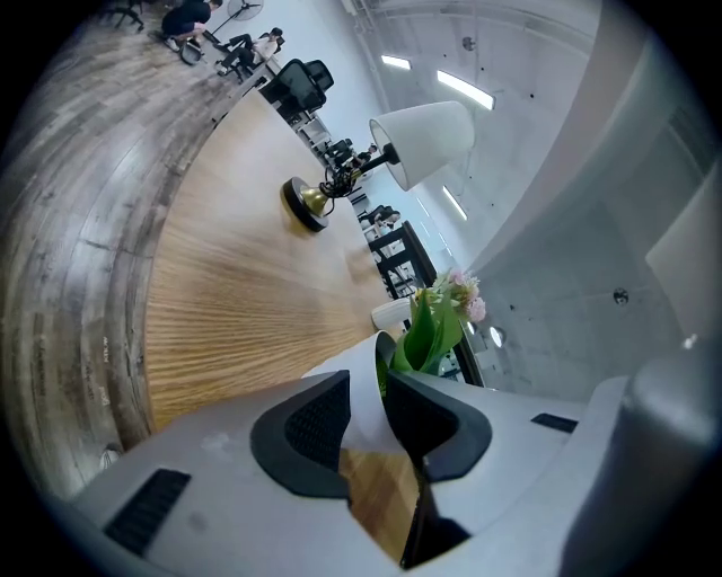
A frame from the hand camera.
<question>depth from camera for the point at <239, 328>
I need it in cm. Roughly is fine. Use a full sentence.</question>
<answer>The distance between the lens and the point at <239, 328> is 12cm.</answer>
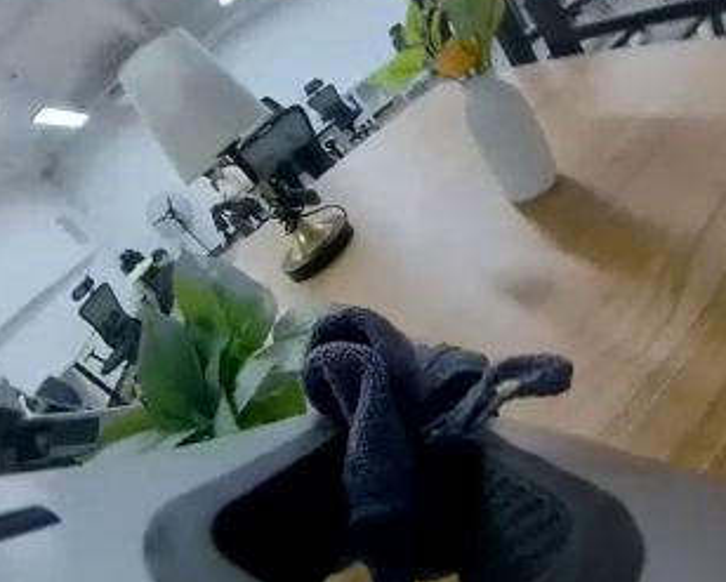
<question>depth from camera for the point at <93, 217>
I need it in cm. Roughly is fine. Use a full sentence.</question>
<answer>The distance between the lens and the point at <93, 217> is 482cm.</answer>
